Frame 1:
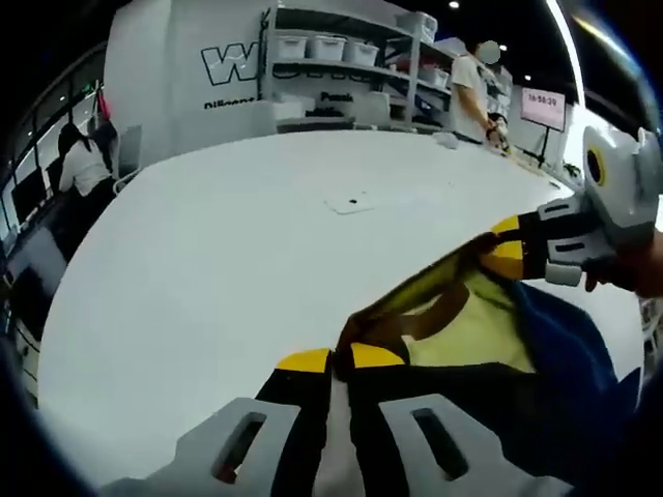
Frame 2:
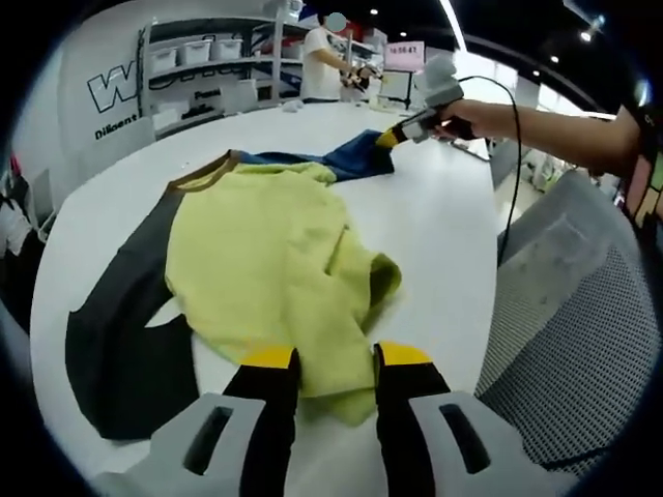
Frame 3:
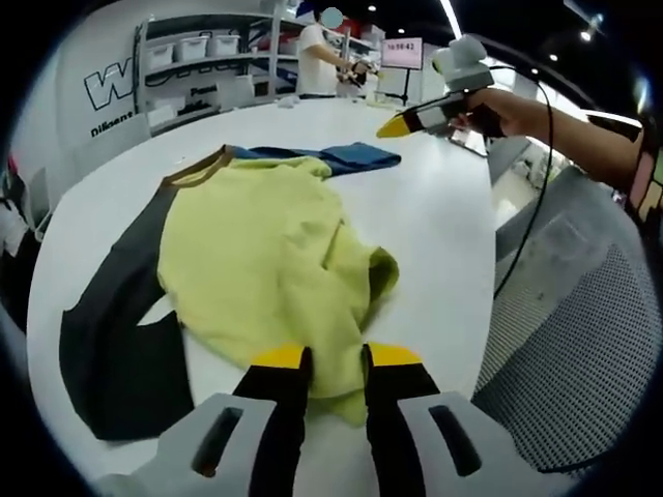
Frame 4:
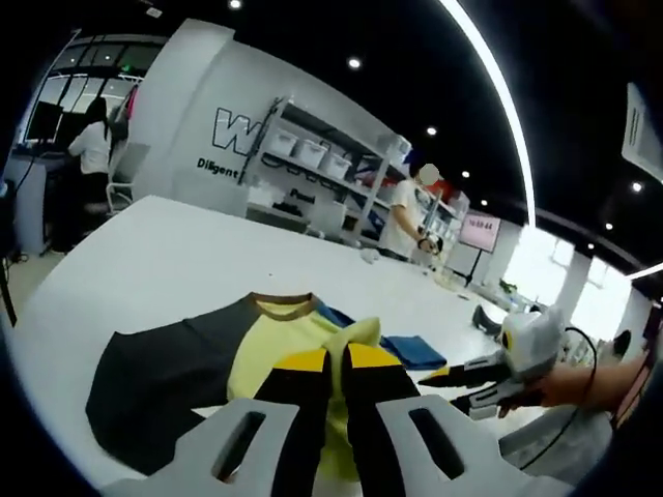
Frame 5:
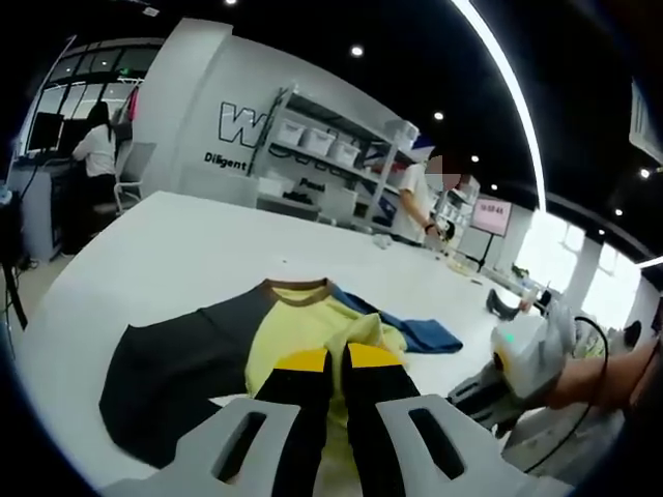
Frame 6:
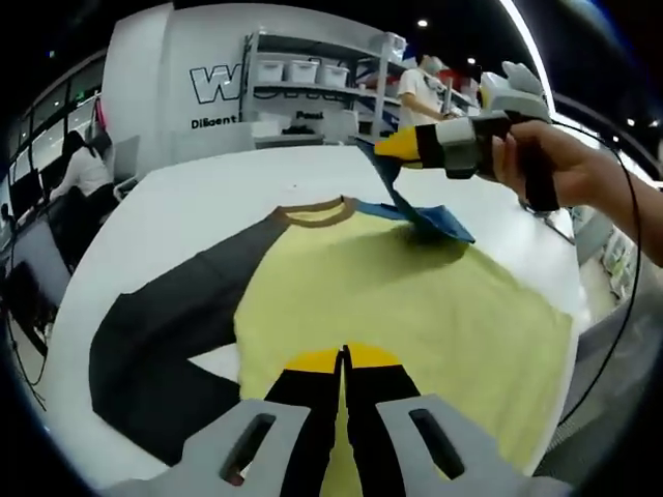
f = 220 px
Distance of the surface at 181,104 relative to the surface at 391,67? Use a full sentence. The segment joining the surface at 391,67 and the surface at 181,104 has a length of 2.593 metres.
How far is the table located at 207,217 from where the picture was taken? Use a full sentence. The range from the camera to the table located at 207,217 is 0.321 metres.
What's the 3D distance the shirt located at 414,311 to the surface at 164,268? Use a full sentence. The 3D distance between the shirt located at 414,311 and the surface at 164,268 comes to 0.290 metres.
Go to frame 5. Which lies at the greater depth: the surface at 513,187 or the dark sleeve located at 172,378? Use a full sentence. Ranking the surface at 513,187 and the dark sleeve located at 172,378 by depth, the farther comes out as the surface at 513,187.
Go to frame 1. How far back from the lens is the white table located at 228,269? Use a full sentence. Relative to the camera, the white table located at 228,269 sits at a depth of 0.173 metres.
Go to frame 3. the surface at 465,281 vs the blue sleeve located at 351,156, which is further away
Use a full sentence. For the surface at 465,281 versus the blue sleeve located at 351,156, the deeper object is the blue sleeve located at 351,156.
